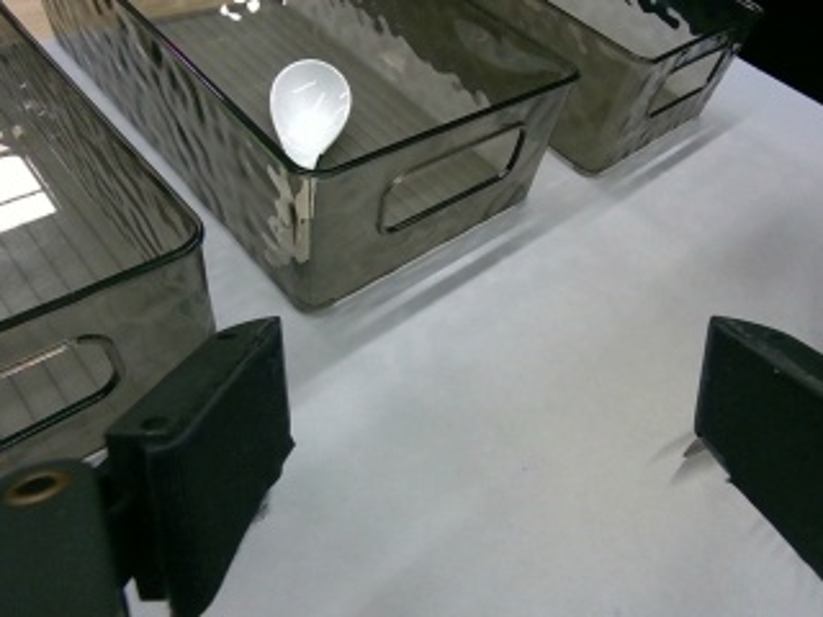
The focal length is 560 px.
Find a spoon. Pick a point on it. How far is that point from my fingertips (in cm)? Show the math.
Where the fingertips would meet: pixel (497, 346), depth ≈ 11.4 cm
Spoon: pixel (312, 93), depth ≈ 30.1 cm
Forward = object depth − fingertip depth = 30.1 − 11.4 = 18.7 cm
Right of the fingertips ≈ -8.4 cm
Down from the fingertips ≈ -12.4 cm
Distance = √(forward² + right² + down²) = √(18.7² + (-8.4)² + (-12.4)²) = 24.0 cm
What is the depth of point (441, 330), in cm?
24.7
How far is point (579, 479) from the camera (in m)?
0.216
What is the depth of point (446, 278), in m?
0.266
